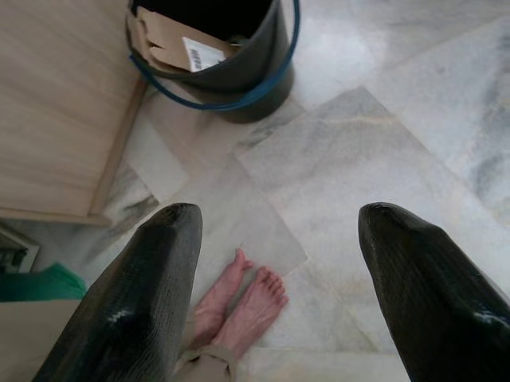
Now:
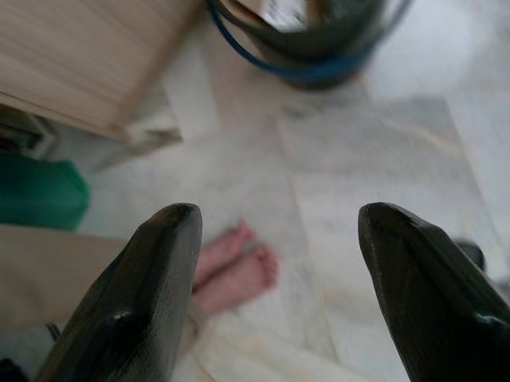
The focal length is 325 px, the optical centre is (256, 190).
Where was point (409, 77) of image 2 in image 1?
[330, 81]
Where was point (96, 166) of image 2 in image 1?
[85, 258]
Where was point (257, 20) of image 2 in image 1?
[188, 73]
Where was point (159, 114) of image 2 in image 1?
[131, 189]
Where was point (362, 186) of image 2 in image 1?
[329, 180]
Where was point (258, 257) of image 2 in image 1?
[262, 280]
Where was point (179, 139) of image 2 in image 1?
[155, 203]
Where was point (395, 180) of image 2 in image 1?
[354, 164]
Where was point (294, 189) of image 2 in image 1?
[272, 206]
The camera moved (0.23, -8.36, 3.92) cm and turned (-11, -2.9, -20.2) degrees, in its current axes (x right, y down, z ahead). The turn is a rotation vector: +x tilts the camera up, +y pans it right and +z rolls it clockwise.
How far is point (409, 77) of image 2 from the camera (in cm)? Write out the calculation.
In image 1: (330, 81)
Lens distortion: small
Corrected for the turn = (330, 81) rotated by (11, 2.9, 20.2) degrees = (402, 45)
Disparity in y = 45 - 77 = -32 px
Pixels from centre = 45 - 190 = -145 px
Depth = (focal length · move down - pixels from centre · move ahead) / disparity = (325 · (-8.36) - (-145) · 3.92) / (-32) = (-2717 - (-568.4)) / (-32) = -2148.6 / (-32) = 67.1 cm
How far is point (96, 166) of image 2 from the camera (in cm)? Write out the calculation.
In image 1: (85, 258)
Lens distortion: small
Corrected for the turn = (85, 258) rotated by (11, 2.9, 20.2) degrees = (104, 137)
Disparity in y = 137 - 166 = -29 px
Pixels from centre = 137 - 190 = -53 px
Depth = (focal length · move down - pixels from centre · move ahead) / disparity = (325 · (-8.36) - (-53) · 3.92) / (-29) = (-2717 - (-207.76)) / (-29) = -2509.24 / (-29) = 86.5 cm
